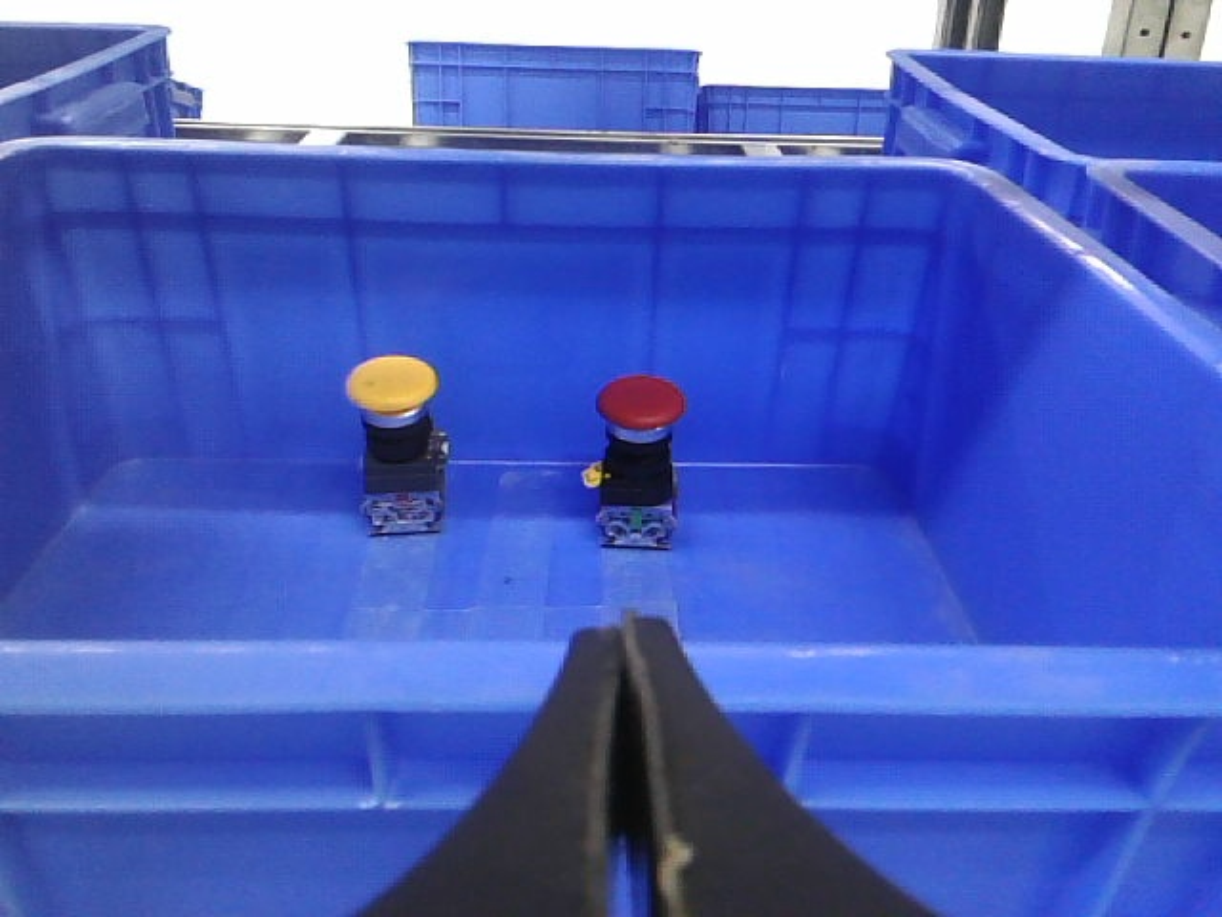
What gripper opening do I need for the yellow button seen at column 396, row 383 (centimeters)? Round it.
I'd say 4 cm.
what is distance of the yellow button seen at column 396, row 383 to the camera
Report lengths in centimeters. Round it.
It's roughly 40 cm from the lens.
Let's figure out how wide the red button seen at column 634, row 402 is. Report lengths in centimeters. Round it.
It's about 4 cm across.
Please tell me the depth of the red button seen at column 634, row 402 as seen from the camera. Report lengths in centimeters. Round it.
40 cm.
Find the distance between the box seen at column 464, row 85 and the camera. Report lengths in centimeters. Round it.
That's 139 cm.
